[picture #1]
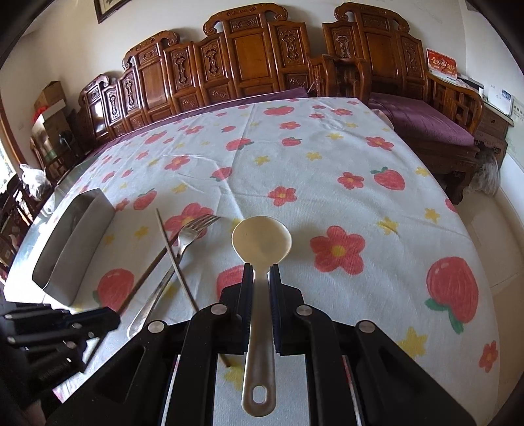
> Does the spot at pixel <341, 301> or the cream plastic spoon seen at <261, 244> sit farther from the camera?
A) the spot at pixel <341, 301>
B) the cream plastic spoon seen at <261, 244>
B
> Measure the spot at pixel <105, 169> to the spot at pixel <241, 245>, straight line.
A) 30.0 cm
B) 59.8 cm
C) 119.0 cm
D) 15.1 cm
B
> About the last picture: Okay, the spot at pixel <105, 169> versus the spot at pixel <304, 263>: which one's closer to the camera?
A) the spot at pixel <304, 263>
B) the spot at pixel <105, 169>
A
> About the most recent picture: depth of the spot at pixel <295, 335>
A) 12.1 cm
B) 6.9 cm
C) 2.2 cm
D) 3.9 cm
B
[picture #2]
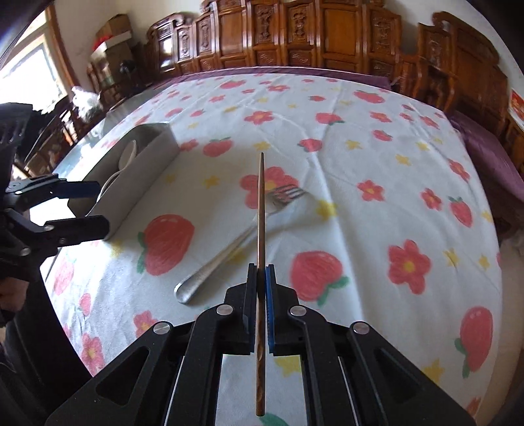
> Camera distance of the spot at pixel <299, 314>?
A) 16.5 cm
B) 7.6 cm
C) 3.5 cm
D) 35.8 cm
B
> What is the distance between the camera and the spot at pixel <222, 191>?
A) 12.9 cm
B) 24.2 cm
B
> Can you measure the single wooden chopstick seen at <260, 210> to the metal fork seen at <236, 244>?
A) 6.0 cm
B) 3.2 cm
A
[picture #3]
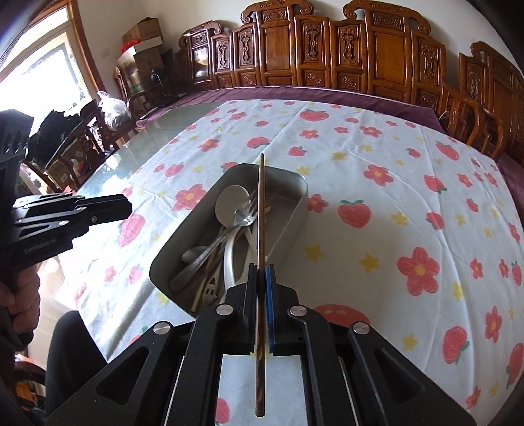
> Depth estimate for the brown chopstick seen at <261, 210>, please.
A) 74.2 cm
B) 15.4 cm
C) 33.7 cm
B
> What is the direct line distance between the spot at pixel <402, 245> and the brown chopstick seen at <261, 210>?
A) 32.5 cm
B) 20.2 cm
B
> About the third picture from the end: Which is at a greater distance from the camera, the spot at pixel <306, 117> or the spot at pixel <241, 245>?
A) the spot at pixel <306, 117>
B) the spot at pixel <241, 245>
A
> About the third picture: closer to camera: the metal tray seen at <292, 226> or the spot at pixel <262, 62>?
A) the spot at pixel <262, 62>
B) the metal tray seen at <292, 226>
B
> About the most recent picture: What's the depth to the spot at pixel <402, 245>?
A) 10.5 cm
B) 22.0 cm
B
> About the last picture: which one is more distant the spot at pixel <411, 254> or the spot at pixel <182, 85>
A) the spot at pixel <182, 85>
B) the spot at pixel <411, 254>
A
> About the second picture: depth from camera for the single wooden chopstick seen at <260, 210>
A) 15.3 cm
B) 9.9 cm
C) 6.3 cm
A
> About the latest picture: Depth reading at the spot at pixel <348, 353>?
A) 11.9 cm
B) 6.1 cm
B
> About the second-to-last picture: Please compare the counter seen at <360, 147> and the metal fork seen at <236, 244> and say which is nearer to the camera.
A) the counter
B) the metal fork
B
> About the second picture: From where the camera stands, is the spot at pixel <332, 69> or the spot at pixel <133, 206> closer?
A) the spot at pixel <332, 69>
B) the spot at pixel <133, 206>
B
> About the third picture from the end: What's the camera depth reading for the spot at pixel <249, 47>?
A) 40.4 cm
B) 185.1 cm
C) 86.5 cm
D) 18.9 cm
C
